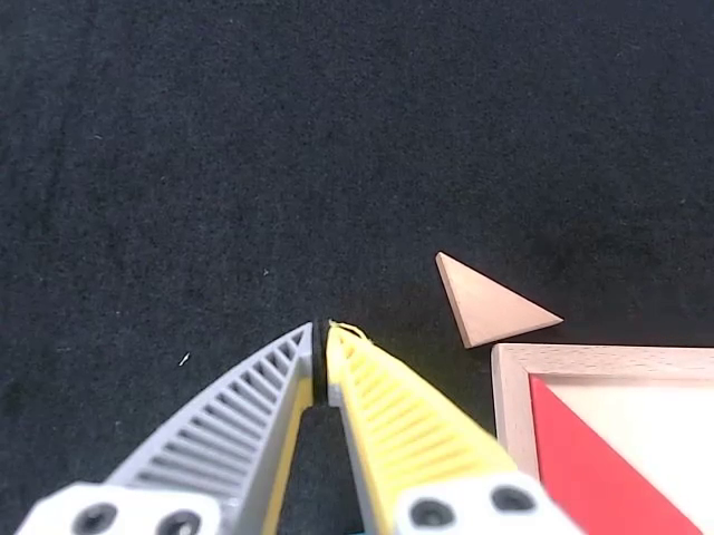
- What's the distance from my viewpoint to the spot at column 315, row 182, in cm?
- 19.4 centimetres.
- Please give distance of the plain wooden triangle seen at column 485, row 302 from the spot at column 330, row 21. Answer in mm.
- 139 millimetres.
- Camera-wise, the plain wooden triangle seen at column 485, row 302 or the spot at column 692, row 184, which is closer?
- The plain wooden triangle seen at column 485, row 302.
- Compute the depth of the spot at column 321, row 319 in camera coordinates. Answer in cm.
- 17.6 centimetres.
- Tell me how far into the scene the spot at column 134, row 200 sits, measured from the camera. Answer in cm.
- 18.7 centimetres.
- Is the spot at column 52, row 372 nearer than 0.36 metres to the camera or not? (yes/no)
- Yes.
